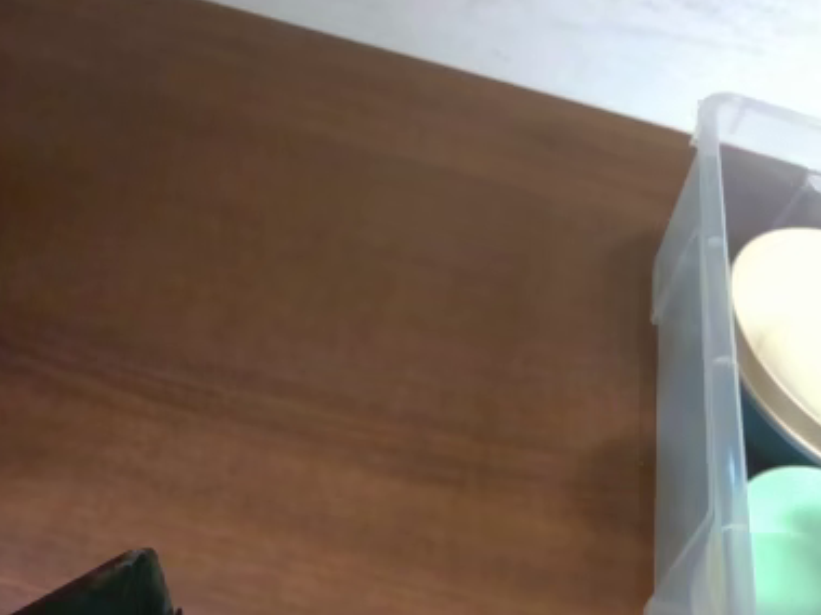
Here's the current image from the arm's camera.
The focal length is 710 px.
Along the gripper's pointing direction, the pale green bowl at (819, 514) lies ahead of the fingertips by twenty-two centimetres.
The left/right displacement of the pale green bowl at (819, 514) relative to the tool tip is sixteen centimetres right.
